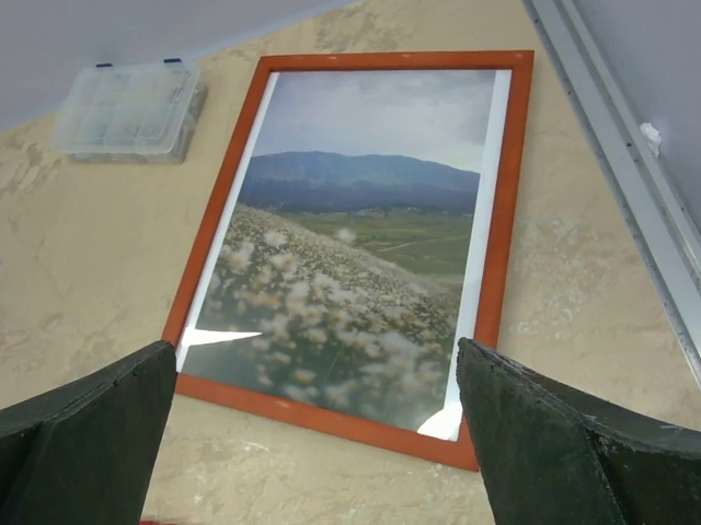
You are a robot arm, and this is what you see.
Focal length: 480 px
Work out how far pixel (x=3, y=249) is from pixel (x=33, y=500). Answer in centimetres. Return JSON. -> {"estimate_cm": 70.3}
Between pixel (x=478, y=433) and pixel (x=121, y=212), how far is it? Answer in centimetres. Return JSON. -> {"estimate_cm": 58.6}
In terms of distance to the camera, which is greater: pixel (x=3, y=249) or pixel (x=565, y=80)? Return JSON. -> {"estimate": "pixel (x=3, y=249)"}
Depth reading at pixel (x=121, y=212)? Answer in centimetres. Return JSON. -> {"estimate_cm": 59.8}
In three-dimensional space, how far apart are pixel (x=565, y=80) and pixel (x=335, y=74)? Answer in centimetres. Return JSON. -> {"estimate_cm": 26.1}
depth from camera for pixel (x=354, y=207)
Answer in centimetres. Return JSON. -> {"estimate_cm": 51.4}
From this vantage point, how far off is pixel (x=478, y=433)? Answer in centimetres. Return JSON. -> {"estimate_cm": 12.8}
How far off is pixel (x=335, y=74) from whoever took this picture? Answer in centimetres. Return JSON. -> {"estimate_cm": 58.8}
